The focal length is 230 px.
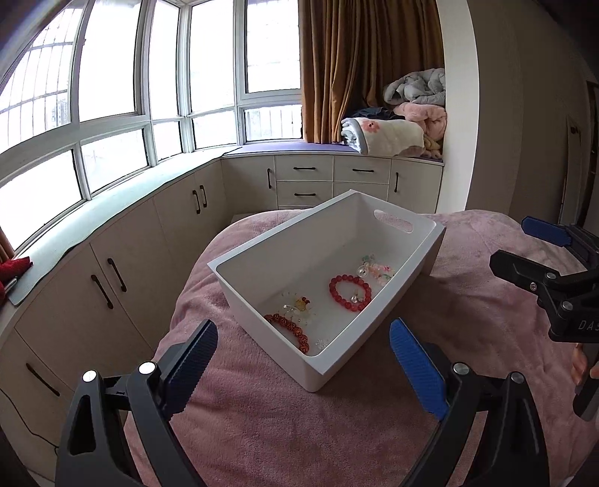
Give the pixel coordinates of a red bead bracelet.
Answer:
(350, 292)

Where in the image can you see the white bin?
(412, 255)

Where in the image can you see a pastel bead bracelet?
(376, 270)

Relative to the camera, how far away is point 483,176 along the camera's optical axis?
0.89 m

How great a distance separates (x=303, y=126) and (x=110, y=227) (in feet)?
5.20

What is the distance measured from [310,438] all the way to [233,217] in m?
1.41

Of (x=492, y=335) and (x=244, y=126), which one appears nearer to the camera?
(x=492, y=335)

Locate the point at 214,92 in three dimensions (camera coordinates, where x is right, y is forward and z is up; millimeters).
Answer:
(-791, 1568, 1495)

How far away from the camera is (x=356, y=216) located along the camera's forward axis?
423 mm

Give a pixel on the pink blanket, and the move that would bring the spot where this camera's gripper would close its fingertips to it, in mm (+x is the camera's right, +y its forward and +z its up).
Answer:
(262, 423), offset (-40, 57, -133)

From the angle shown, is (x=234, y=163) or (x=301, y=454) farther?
(x=234, y=163)

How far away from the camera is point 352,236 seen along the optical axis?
0.44m

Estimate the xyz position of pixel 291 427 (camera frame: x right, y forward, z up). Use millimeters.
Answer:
(-11, 185, -170)

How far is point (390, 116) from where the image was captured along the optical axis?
1151 mm

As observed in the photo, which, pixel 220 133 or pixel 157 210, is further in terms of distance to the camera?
pixel 220 133

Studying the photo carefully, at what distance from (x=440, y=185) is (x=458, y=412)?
5.253 ft

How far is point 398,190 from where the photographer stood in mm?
1342

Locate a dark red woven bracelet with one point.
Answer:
(288,330)

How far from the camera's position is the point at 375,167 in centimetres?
127.6

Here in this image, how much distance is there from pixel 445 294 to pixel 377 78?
5.734ft

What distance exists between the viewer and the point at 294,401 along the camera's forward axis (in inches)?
8.32

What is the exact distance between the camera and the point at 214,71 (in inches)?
57.02
